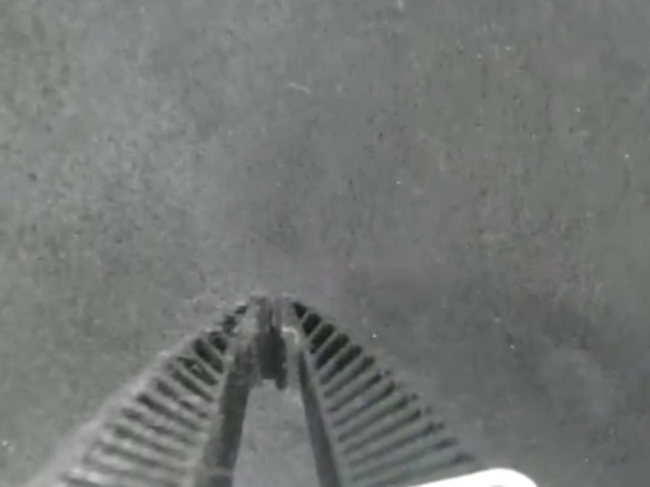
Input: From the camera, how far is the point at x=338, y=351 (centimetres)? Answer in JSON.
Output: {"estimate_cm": 11.2}
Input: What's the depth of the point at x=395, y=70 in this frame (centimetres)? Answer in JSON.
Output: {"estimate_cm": 14.0}
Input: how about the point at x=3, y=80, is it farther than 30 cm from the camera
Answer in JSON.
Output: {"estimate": false}
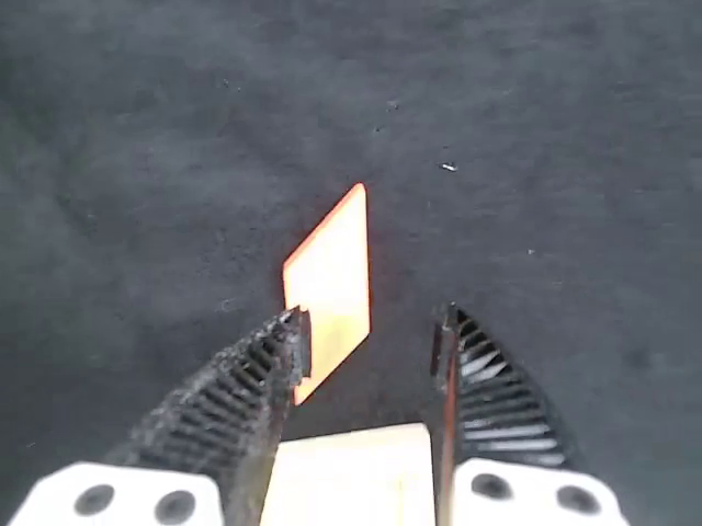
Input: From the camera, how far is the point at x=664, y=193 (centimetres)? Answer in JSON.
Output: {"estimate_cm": 17.8}
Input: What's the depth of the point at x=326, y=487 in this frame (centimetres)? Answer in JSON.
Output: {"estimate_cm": 19.4}
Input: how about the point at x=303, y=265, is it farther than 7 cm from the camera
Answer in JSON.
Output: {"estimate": true}
